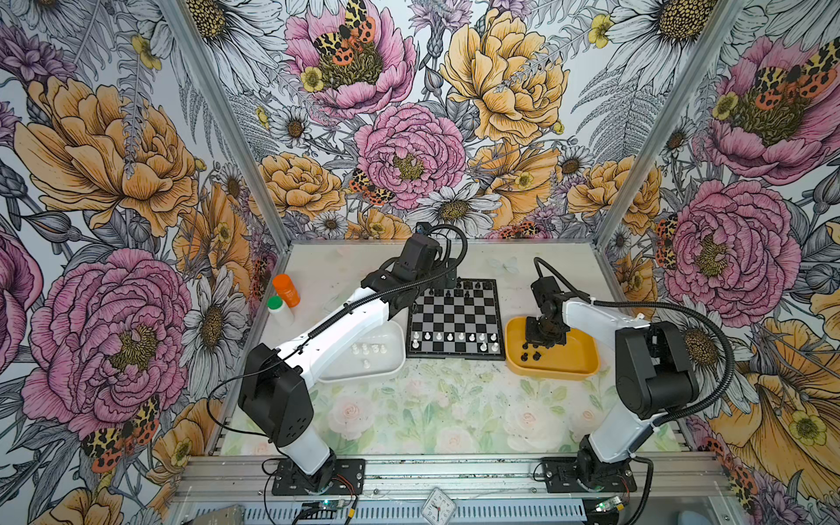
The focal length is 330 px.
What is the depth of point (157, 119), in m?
0.699
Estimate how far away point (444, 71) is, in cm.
85.6
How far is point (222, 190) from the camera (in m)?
0.920
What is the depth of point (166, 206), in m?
0.717
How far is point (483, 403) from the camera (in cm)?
86.3
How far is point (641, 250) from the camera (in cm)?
106.4
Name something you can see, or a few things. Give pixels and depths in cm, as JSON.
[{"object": "aluminium front rail", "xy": [708, 476], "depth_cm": 77.1}, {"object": "small white clock", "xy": [438, 504], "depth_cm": 70.0}, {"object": "green capped white bottle", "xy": [282, 313], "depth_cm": 95.1}, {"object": "orange capped bottle", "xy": [284, 284], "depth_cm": 99.3}, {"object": "black white chess board", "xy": [462, 321], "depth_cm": 100.3}]
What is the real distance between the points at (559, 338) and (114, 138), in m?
1.031
